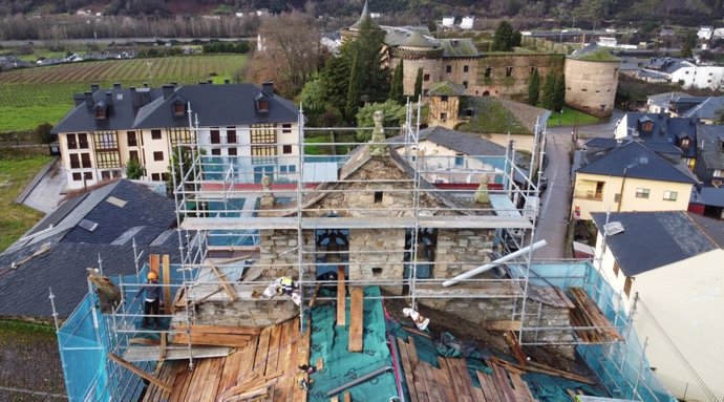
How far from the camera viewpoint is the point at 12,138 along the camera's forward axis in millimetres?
55156

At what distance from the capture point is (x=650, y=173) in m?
33.3

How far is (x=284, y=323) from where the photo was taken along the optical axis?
14273 millimetres

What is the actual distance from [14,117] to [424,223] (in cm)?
6628

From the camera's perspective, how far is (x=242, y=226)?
1342 cm

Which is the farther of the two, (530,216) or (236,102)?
(236,102)

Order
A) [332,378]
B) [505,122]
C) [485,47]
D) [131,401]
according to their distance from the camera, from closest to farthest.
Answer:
1. [332,378]
2. [131,401]
3. [505,122]
4. [485,47]

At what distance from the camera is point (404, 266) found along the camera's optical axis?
15062mm

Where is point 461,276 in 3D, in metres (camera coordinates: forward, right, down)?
(14.23, 2.43, 1.85)

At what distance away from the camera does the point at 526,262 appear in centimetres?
1444

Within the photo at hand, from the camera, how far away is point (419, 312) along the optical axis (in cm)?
1431

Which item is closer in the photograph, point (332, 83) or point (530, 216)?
point (530, 216)

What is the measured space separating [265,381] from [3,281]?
49.3 feet

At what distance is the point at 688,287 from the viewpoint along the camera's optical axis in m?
20.3

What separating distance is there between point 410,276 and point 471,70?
5228 cm

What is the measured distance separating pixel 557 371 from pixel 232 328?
8.08 metres

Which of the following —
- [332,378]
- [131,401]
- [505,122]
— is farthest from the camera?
[505,122]

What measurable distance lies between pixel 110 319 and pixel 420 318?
7892 millimetres

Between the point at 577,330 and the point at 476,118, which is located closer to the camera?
the point at 577,330

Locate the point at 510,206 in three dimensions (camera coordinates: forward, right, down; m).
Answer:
(15.78, 4.04, 0.14)

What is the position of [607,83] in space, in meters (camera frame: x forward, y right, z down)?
(62.69, 26.49, -12.71)

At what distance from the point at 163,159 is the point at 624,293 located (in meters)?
34.0
